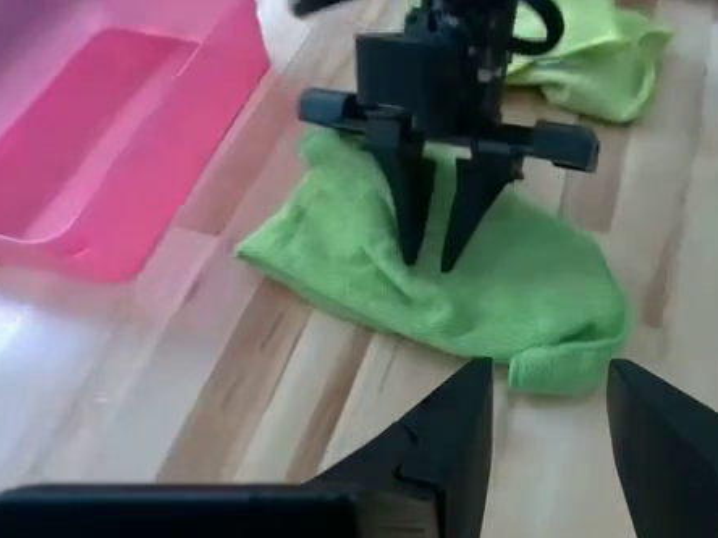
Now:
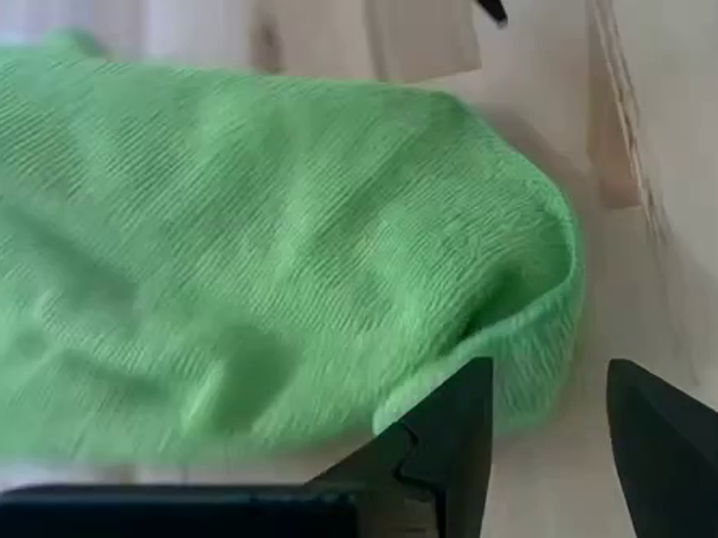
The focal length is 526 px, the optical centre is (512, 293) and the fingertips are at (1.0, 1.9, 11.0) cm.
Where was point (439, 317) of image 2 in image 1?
[555, 330]
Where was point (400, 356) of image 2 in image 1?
[532, 338]
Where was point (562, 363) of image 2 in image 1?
[602, 369]
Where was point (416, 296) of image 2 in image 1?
[548, 319]
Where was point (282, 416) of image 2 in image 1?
[474, 345]
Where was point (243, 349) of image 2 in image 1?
[464, 309]
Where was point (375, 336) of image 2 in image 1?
[524, 327]
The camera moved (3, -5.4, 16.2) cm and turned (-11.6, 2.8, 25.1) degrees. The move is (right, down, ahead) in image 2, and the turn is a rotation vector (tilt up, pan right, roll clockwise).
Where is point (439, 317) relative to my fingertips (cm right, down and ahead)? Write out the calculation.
In image 1: (555, 330)
Lens distortion: small
With the camera's turn undone = (555, 330) rotated by (11.6, -2.8, -25.1) degrees = (519, 210)
Disparity in y = 210 − 317 = -107 px
Pixels from centre = 210 − 293 = -83 px
Depth = (focal length × move down − pixels from centre × move ahead) / disparity = (526 × (-5.4) − (-83) × 16.2) / (-107) = (-2840.4 − (-1344.6)) / (-107) = -1495.8 / (-107) = 14.0 cm
Right of the camera = (x − centre x) × depth / focal length = (439 − 512) × 14.0 / 526 = -1.9 cm
Down from the camera = (y − centre y) × depth / focal length = (317 − 293) × 14.0 / 526 = 0.6 cm
From the fingertips = (right, down, depth) − fingertips = (-1.9, 0.6, 14.0) − (1.0, 1.9, 11.0) = (-2.9, -1.3, 3.0) cm
Would closing now pinch that exact spot? no
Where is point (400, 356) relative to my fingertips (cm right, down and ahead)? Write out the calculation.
In image 1: (532, 338)
Lens distortion: small
With the camera's turn undone = (532, 338) rotated by (11.6, -2.8, -25.1) degrees = (501, 227)
Disparity in y = 227 − 356 = -129 px
Pixels from centre = 227 − 293 = -66 px
Depth = (focal length × move down − pixels from centre × move ahead) / disparity = (526 × (-5.4) − (-66) × 16.2) / (-129) = (-2840.4 − (-1069.2)) / (-129) = -1771.2 / (-129) = 13.7 cm
Right of the camera = (x − centre x) × depth / focal length = (400 − 512) × 13.7 / 526 = -2.9 cm
Down from the camera = (y − centre y) × depth / focal length = (356 − 293) × 13.7 / 526 = 1.6 cm
From the fingertips = (right, down, depth) − fingertips = (-2.9, 1.6, 13.7) − (1.0, 1.9, 11.0) = (-3.9, -0.3, 2.7) cm
Would closing now pinch that exact spot? no
